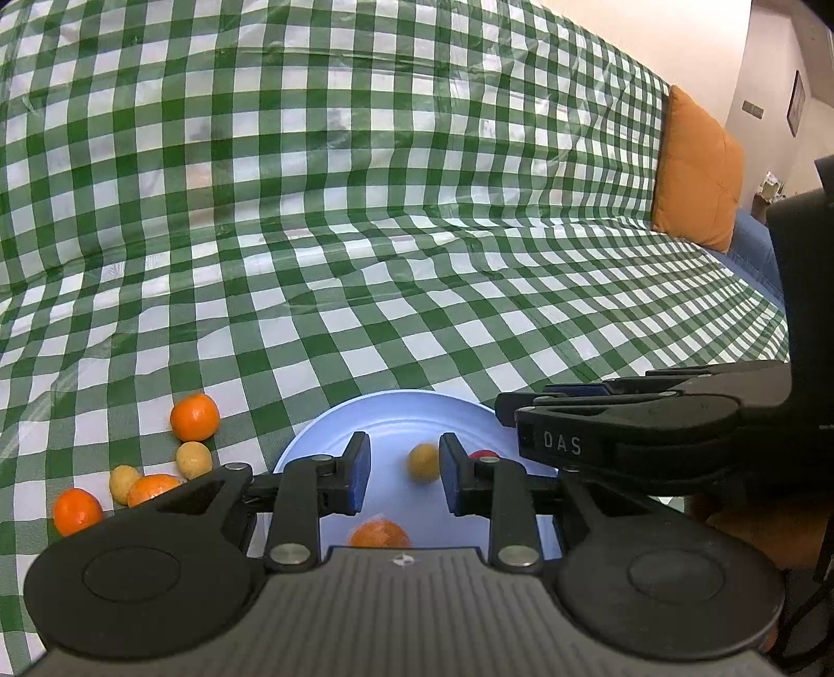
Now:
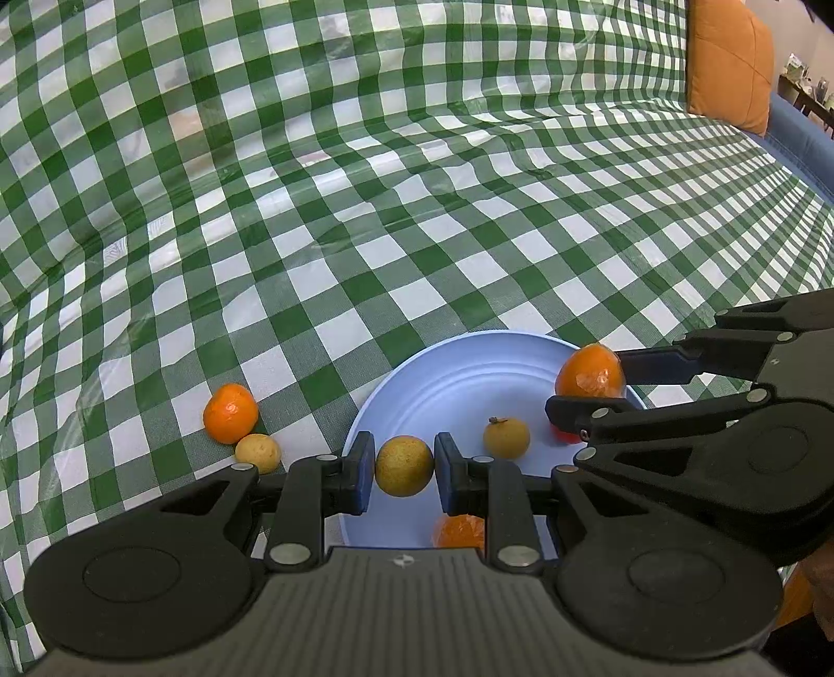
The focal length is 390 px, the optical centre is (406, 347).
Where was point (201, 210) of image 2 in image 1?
[195, 256]
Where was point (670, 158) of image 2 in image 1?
[621, 270]
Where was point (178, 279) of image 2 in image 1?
[164, 308]
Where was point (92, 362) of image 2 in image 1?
[73, 356]
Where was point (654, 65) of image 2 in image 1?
[623, 185]
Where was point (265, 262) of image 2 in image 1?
[241, 310]
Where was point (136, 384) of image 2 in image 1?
[109, 383]
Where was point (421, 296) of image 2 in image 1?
[368, 359]
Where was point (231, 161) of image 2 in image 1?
[228, 221]
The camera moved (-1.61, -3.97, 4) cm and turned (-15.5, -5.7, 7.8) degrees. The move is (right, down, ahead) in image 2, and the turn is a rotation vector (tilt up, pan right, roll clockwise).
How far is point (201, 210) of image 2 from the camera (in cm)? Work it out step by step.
Match in image 1: (195, 256)
Lens distortion: too large to triangulate
Depth ~ 35.0 cm
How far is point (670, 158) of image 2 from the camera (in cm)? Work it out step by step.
Match in image 1: (621, 270)
Lens distortion: too large to triangulate
Depth ~ 45.9 cm
